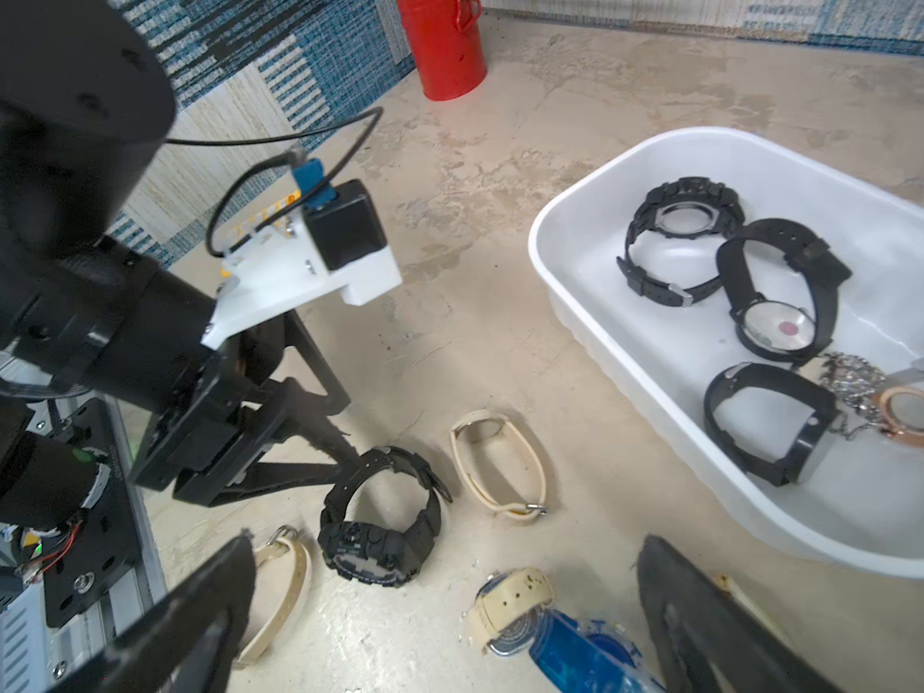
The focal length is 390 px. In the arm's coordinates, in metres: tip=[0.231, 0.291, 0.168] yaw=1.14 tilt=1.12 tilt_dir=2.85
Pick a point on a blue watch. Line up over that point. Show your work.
Blue watch: pixel (571, 647)
Where the gripper would land: (514, 605)
Offset right in the image ~ 0.023 m
Offset up in the image ~ -0.015 m
Image right, in the arm's axes = (cos(yaw), sin(yaw)) = (cos(1.14), sin(1.14)) = (0.418, 0.909)
Image up, in the arm's axes = (-sin(yaw), cos(yaw)) = (-0.909, 0.418)
Move = offset right * image right + offset up * image up = 0.023 * (0.418, 0.909) + (-0.015) * (-0.909, 0.418) = (0.023, 0.015) m
Goal = tip + move = (0.231, 0.291) + (0.023, 0.015) = (0.254, 0.306) m
Length of the move = sqrt(0.023**2 + 0.015**2) = 0.027 m
Lined up already (within 0.02 m)? 0.027 >= 0.02, so no
